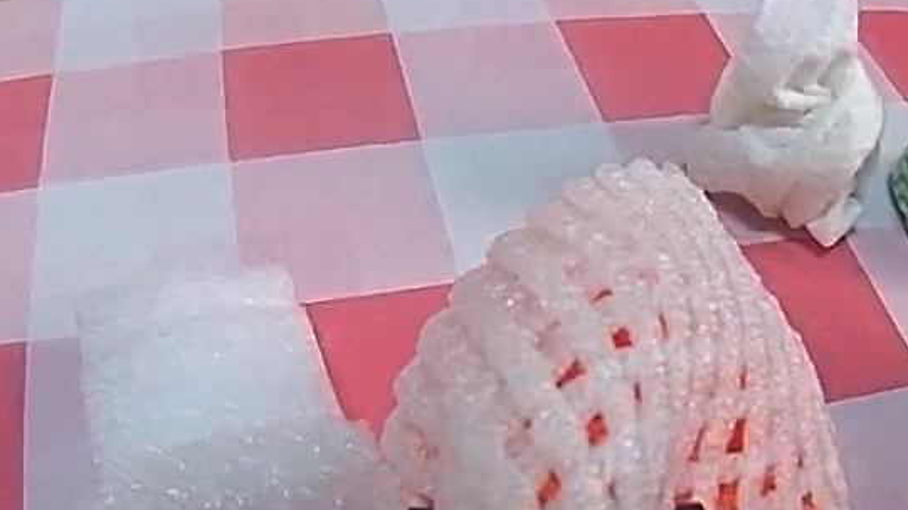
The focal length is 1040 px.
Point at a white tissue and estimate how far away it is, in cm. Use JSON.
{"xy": [791, 142], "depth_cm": 26.7}
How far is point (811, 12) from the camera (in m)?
0.255
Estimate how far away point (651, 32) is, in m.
0.352
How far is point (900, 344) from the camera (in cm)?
27.2
